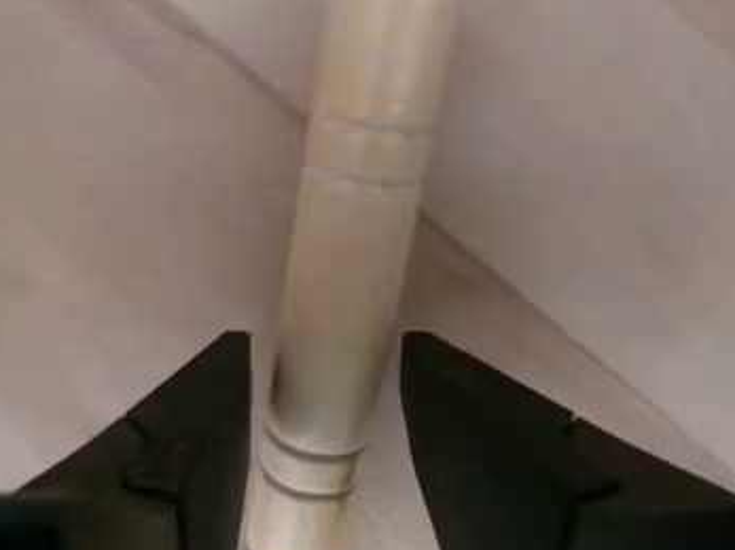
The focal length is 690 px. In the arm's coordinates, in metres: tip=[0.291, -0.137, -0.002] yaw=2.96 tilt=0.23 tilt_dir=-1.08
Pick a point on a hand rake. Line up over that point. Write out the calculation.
Hand rake: at (352, 265)
Where the gripper would land: (331, 369)
Gap right in the image ≈ 0.003 m
Gap up in the image ≈ 0.019 m
Image right, in the arm's axes = (cos(yaw), sin(yaw)) = (cos(2.96), sin(2.96)) = (-0.984, 0.181)
Image up, in the arm's axes = (-sin(yaw), cos(yaw)) = (-0.181, -0.984)
Move = gap right * image right + gap up * image up = 0.003 * (-0.984, 0.181) + 0.019 * (-0.181, -0.984) = (-0.006, -0.018) m
Target = tip + move = (0.291, -0.137) + (-0.006, -0.018) = (0.285, -0.155) m
Distance to move = sqrt((-0.006)^2 + (-0.018)^2) = 0.019 m
Lined up before moving (within 0.02 m)? 0.019 < 0.02, so yes
